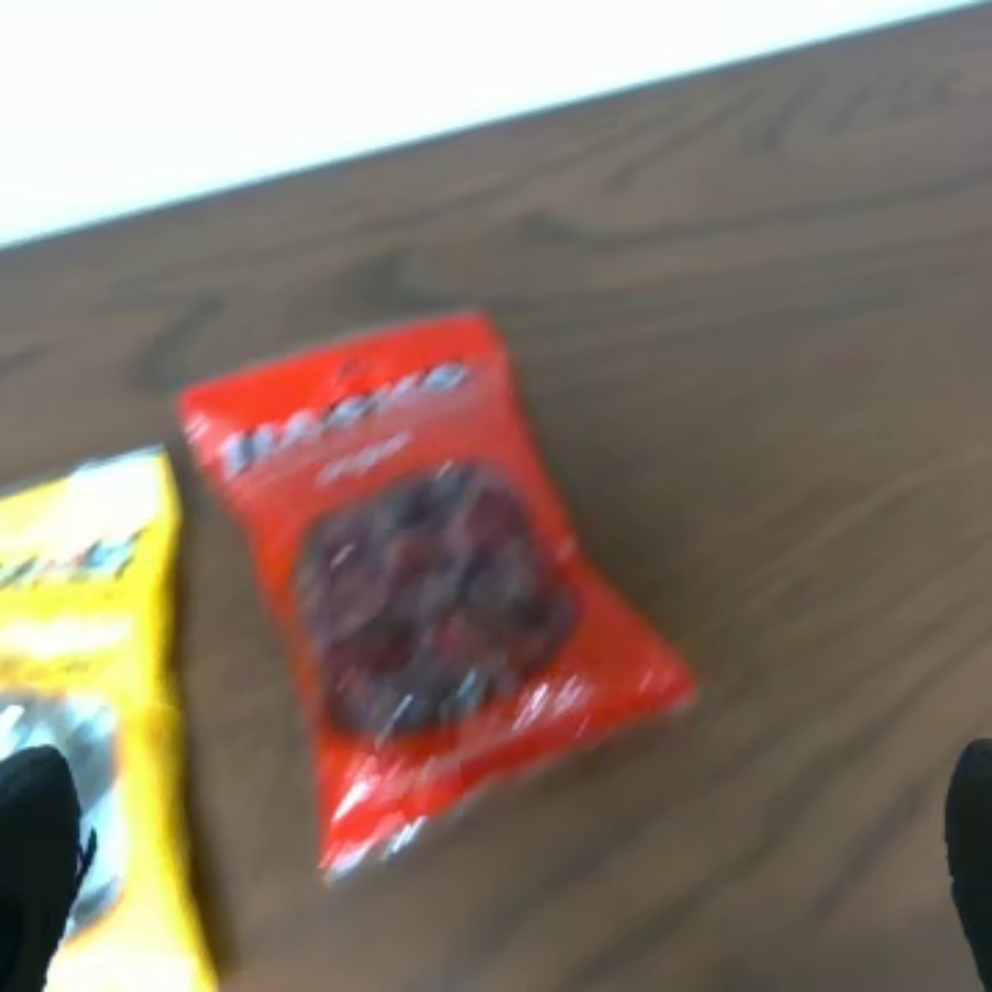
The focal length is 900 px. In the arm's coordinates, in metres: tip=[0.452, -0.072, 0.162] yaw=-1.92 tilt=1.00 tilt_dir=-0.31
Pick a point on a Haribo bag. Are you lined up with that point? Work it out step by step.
Haribo bag: pixel (480, 659)
Going straight down, the gripper lands at: (535, 965)
Offset right in the image ≈ -0.013 m
Offset up in the image ≈ 0.074 m
Image right, in the arm's axes = (cos(yaw), sin(yaw)) = (cos(-1.92), sin(-1.92)) = (-0.342, -0.940)
Image up, in the arm's axes = (-sin(yaw), cos(yaw)) = (0.940, -0.342)
Move = offset right × image right + offset up × image up = -0.013 × (-0.342, -0.940) + 0.074 × (0.940, -0.342) = (0.074, -0.013) m
Goal = tip + move = (0.452, -0.072) + (0.074, -0.013) = (0.526, -0.085) m
Length of the move = √(0.074² + (-0.013)²) = 0.075 m
Lined up (within 0.02 m)? 0.075 ≥ 0.02, so no
